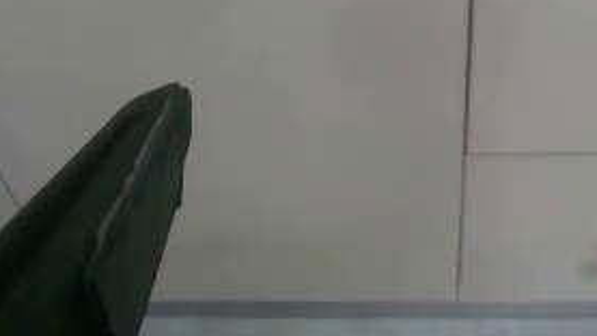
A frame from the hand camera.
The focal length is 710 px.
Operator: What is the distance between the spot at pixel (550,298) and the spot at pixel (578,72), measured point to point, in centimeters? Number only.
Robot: 29.5
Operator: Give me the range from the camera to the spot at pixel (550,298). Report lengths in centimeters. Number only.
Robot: 69.2
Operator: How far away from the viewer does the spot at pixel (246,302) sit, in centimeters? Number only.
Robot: 81.1
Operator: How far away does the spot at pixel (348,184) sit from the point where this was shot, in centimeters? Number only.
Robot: 60.2
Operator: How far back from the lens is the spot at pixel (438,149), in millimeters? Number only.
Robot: 556
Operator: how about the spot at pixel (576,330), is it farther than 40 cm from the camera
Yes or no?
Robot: yes
